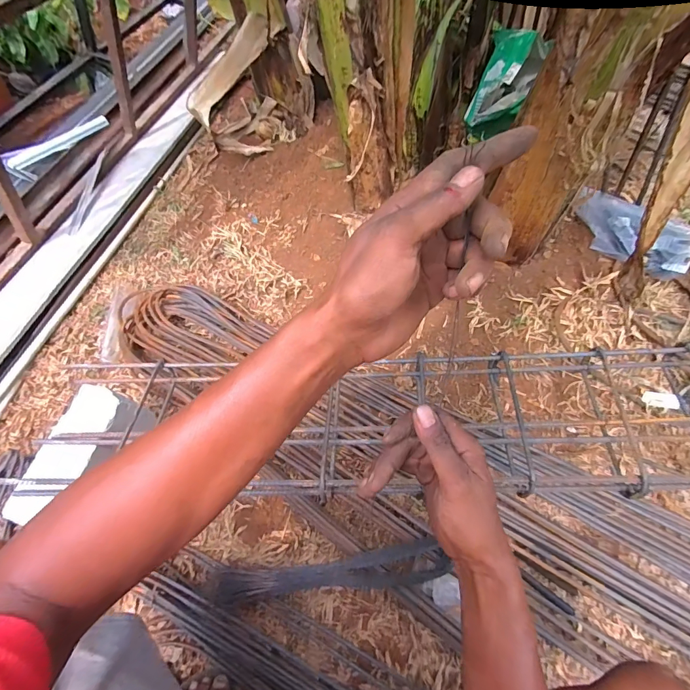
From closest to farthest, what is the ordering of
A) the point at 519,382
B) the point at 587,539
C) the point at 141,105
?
the point at 587,539, the point at 519,382, the point at 141,105

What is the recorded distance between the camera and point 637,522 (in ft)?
2.489

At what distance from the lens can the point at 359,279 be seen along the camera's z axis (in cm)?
22.8

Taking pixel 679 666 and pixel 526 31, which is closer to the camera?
pixel 679 666

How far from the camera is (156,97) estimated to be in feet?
6.928

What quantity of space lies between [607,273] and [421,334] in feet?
1.630

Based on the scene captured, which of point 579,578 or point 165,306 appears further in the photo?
point 165,306

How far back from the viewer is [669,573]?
736 mm

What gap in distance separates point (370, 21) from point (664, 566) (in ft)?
3.972

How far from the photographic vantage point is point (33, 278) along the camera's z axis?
1.293 metres

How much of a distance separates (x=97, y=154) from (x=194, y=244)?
2.734 feet

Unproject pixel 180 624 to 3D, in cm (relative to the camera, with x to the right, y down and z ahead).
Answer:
(-30.2, 51.2, 71.2)

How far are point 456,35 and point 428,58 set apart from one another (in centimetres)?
18.5

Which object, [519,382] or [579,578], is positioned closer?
[579,578]

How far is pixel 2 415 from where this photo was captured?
101.1 centimetres

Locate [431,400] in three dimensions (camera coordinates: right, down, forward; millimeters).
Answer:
(208, 133, 934)

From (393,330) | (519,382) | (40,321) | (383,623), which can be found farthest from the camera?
(40,321)

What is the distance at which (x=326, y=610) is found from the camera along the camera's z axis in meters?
0.722

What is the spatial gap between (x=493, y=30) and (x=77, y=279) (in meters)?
1.349

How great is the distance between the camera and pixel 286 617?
0.718m

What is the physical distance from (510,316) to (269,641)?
2.760 feet

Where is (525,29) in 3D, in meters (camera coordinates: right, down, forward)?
(0.355, -0.620, 0.765)

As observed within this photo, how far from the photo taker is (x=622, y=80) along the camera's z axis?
60.4 cm
